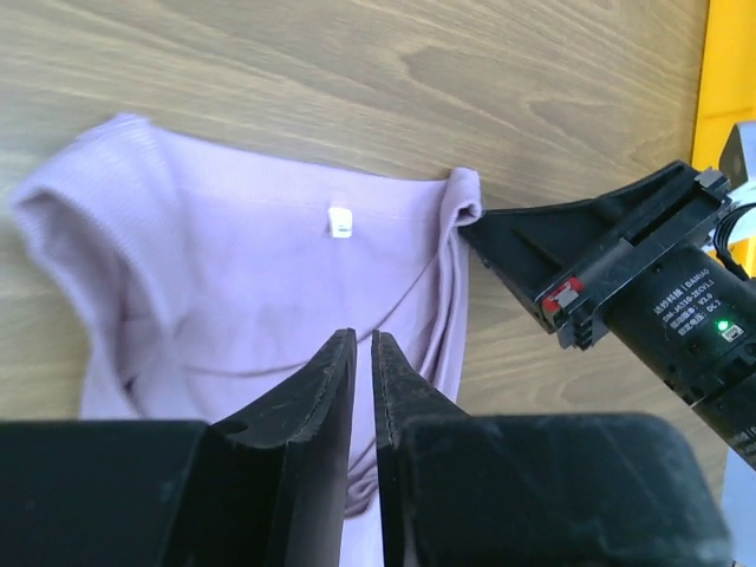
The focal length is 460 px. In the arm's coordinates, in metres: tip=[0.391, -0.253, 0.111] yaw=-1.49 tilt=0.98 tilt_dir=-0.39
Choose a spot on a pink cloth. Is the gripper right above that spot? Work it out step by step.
Pink cloth: pixel (201, 266)
Spot straight below the gripper: (264, 315)
Offset right in the picture ≈ -0.030 m
Offset up in the picture ≈ 0.025 m
Picture right, in the arm's axes = (cos(yaw), sin(yaw)) = (cos(-1.49), sin(-1.49)) = (0.081, -0.997)
Picture up, in the arm's axes = (-sin(yaw), cos(yaw)) = (0.997, 0.081)
Move = offset right × picture right + offset up × picture up = -0.030 × (0.081, -0.997) + 0.025 × (0.997, 0.081) = (0.022, 0.032) m
New position = tip + move = (0.391, -0.253) + (0.022, 0.032) = (0.413, -0.221) m
Length of the move = √(0.022² + 0.032²) = 0.039 m
Lined up (within 0.02 m)? 0.039 ≥ 0.02, so no
